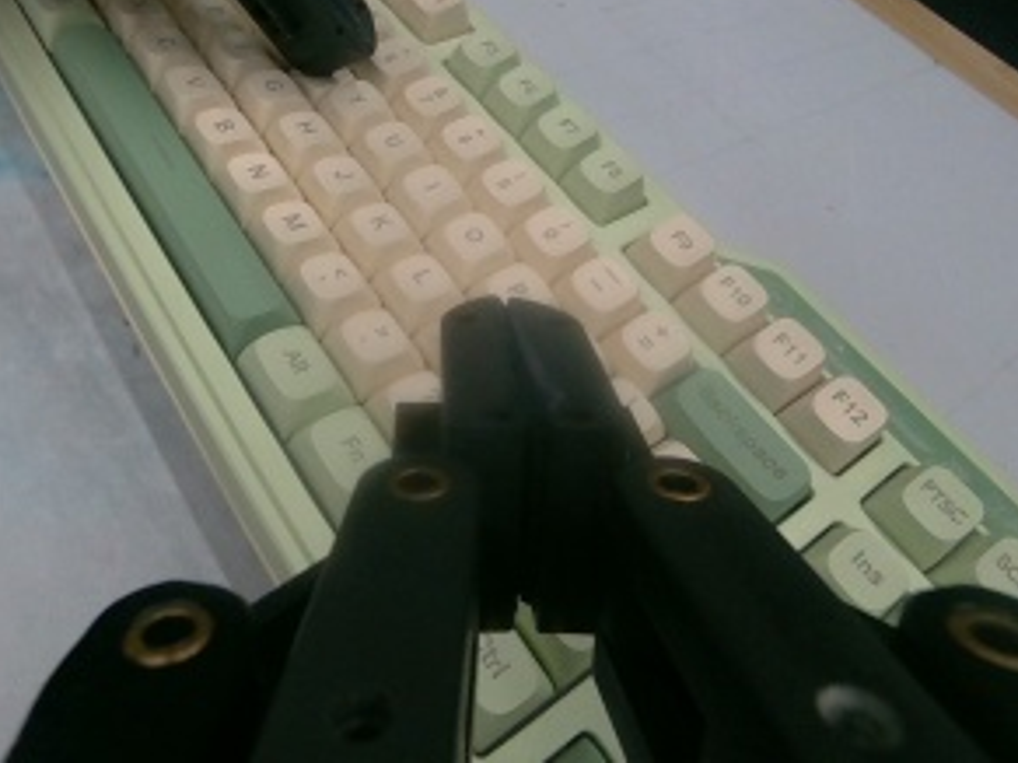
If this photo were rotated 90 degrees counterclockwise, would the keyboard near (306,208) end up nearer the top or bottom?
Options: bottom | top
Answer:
bottom
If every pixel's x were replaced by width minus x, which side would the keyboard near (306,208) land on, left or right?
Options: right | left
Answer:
right
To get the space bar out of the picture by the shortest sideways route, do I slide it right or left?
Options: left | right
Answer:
left
